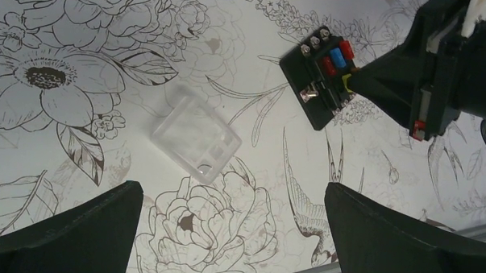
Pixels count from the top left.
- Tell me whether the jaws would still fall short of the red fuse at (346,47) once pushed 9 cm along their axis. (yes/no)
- yes
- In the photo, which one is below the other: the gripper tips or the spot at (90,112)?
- the gripper tips
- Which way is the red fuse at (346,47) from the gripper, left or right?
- right
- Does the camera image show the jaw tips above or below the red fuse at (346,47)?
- below
